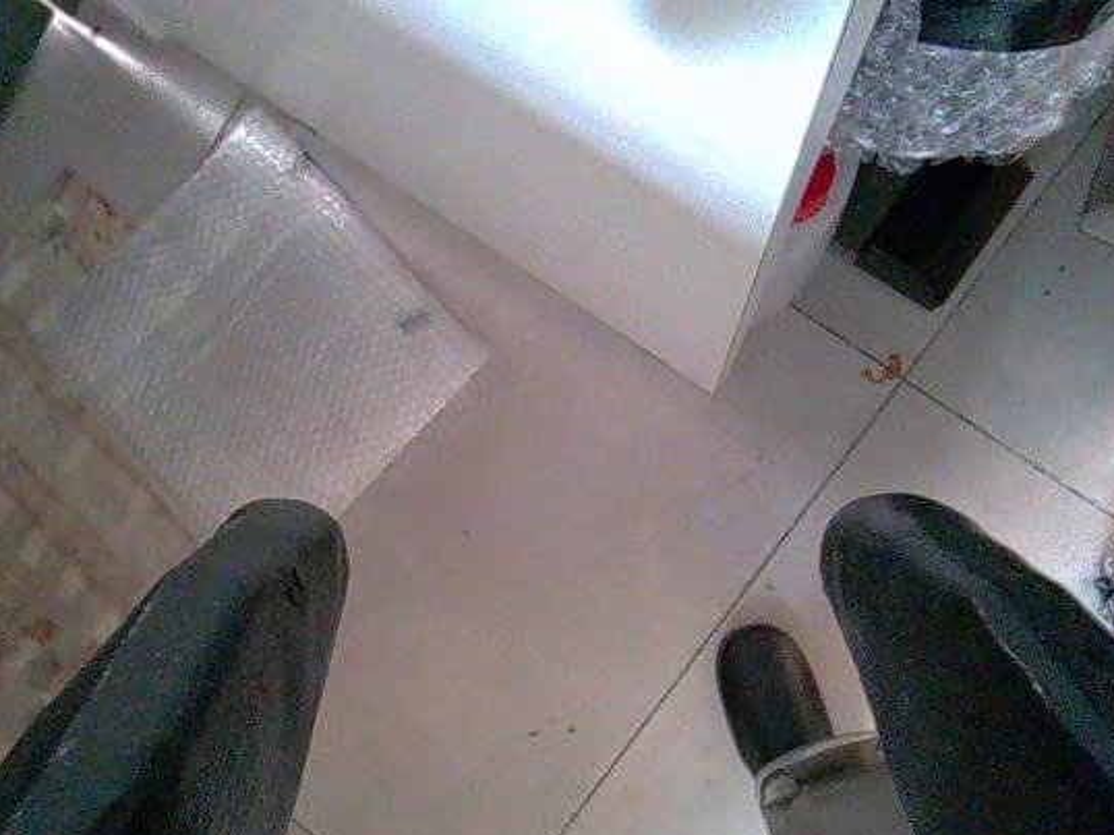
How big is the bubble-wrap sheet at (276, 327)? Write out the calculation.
Physical size ≈ 29.2 cm
Endpoints: (136, 464), (376, 230)
Size in the image = √((376 − 136)² + (464 − 230)²) = 335 px
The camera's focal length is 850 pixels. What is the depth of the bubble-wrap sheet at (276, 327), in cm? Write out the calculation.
Depth = focal length × physical size ÷ size in the image = 850 × 29.2 ÷ 335 = 74.1 cm
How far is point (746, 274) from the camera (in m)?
0.32
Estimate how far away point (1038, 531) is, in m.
0.60
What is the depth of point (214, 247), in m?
0.72
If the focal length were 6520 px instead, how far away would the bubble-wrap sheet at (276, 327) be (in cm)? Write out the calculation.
Depth = focal length × physical size ÷ size in the image = 6520 × 29.2 ÷ 335 = 568.3 cm
